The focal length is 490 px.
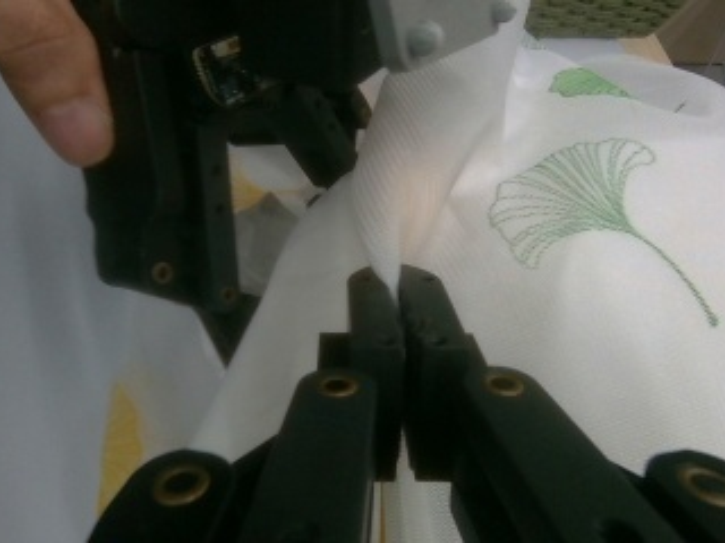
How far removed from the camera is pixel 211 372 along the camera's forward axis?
20.7 cm

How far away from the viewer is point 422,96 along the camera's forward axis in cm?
13.9

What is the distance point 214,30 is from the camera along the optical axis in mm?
102

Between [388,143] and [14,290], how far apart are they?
164 mm

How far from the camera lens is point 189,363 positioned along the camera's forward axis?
205 millimetres

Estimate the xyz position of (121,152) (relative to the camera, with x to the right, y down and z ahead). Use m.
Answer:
(-0.053, -0.026, 0.106)

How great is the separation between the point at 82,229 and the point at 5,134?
57 mm

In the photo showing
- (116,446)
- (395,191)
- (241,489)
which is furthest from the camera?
(116,446)

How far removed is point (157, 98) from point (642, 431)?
19.3 centimetres

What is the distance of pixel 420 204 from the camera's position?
0.518 ft

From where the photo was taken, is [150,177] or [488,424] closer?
[488,424]

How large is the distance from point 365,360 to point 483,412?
0.021 m

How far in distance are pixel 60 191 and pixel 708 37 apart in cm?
175.7

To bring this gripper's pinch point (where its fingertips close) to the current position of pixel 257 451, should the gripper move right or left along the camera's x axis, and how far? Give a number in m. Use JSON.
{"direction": "left", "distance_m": 0.019}

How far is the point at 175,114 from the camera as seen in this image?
10.8cm

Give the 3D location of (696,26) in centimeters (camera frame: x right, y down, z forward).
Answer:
(91.7, -67.6, 138.0)

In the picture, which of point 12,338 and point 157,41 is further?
point 12,338

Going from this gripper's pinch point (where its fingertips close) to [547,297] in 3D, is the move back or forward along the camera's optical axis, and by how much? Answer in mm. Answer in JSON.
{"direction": "forward", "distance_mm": 83}

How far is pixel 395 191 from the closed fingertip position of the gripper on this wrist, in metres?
0.033

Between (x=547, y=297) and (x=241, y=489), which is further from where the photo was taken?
(x=547, y=297)

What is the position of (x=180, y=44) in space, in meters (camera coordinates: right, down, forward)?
(-0.038, -0.047, 0.100)

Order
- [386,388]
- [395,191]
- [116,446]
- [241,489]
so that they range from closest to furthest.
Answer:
[241,489] < [386,388] < [395,191] < [116,446]

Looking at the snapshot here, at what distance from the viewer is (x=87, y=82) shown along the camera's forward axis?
0.094m

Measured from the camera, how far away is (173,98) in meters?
0.107

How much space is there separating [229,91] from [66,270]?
0.137 m

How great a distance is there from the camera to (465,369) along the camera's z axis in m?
0.079

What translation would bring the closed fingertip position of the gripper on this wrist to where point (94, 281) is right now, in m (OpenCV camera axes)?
(-0.118, -0.002, 0.090)
